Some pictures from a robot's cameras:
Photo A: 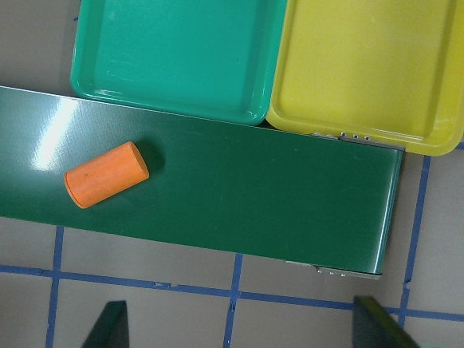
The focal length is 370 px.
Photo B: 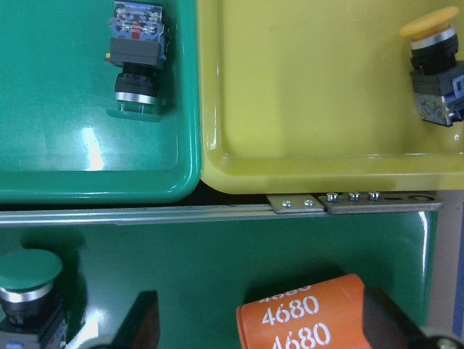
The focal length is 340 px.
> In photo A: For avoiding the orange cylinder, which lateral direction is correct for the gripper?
right
